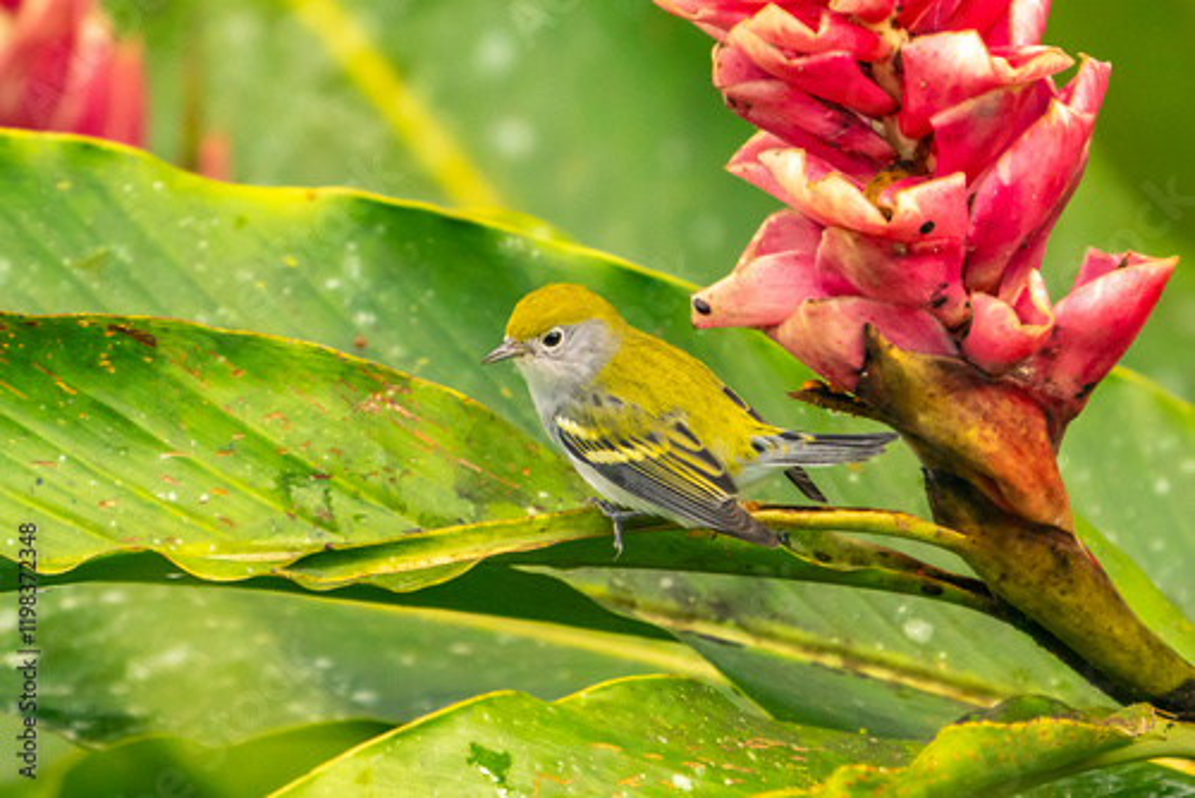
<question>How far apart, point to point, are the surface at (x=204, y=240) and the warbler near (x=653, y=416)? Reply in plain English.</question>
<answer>Roughly 12 cm in a straight line.</answer>
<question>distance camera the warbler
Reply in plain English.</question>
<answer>49 cm or so.</answer>
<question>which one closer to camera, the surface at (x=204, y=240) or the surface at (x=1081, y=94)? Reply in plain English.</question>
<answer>The surface at (x=1081, y=94), by the look of it.</answer>
